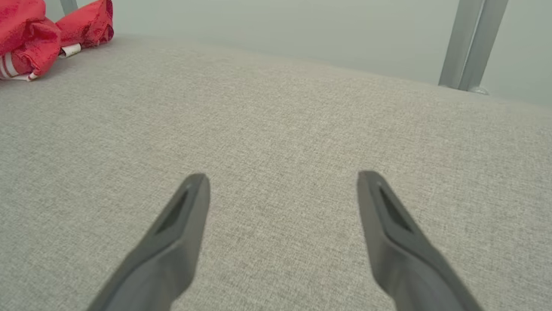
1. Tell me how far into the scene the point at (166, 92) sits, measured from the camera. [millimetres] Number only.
383
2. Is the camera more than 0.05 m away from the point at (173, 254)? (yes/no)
yes
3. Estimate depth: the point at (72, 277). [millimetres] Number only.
214
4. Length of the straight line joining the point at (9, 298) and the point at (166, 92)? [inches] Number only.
9.2
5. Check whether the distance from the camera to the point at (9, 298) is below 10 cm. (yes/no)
no
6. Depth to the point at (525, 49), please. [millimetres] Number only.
630
